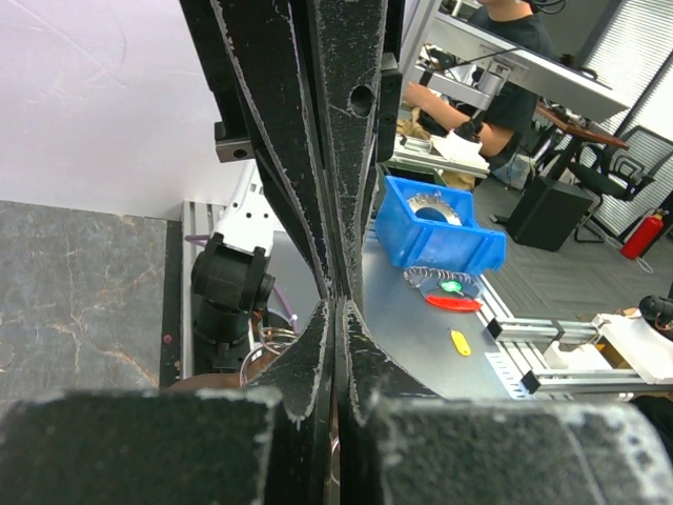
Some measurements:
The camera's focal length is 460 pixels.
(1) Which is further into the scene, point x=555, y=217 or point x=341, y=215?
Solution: The more distant is point x=555, y=217.
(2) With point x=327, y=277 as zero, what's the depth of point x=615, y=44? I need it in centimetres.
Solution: The gap is 381.0 cm.
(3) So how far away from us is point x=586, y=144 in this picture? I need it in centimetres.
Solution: Roughly 364.1 cm.
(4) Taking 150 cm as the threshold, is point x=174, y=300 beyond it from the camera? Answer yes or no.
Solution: No
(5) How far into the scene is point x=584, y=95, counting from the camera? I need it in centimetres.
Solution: I'd estimate 79.8 cm.
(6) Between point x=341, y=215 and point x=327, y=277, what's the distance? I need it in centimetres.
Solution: Close to 2.2 cm.
